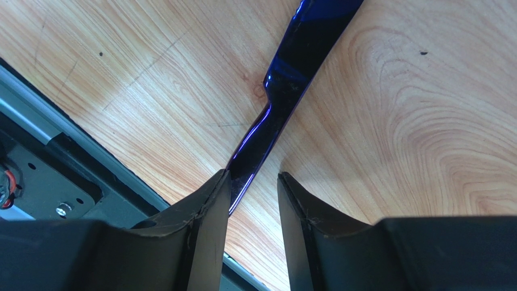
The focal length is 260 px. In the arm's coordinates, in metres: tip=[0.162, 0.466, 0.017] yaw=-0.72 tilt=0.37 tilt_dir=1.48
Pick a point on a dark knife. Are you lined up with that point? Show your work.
Dark knife: pixel (322, 18)
Going straight down, the gripper lands at: (254, 172)
Offset right in the picture ≈ 0.028 m
Offset up in the picture ≈ 0.082 m
Picture right, in the arm's axes = (cos(yaw), sin(yaw)) = (cos(-0.72), sin(-0.72)) = (0.752, -0.659)
Picture up, in the arm's axes = (-sin(yaw), cos(yaw)) = (0.659, 0.752)
Move = offset right × picture right + offset up × picture up = 0.028 × (0.752, -0.659) + 0.082 × (0.659, 0.752) = (0.075, 0.043) m
Target = tip + move = (0.162, 0.466) + (0.075, 0.043) = (0.237, 0.509) m
Distance to move = √(0.075² + 0.043²) = 0.086 m
Lined up (within 0.02 m)? 0.086 ≥ 0.02, so no
